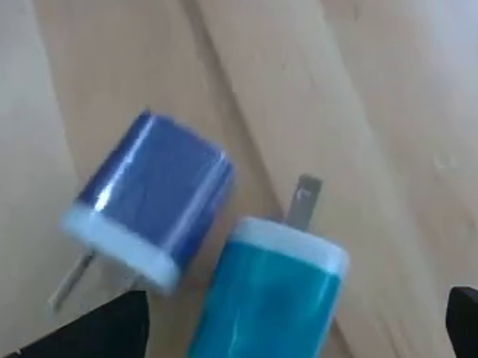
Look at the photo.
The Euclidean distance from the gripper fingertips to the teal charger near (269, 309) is 11mm.
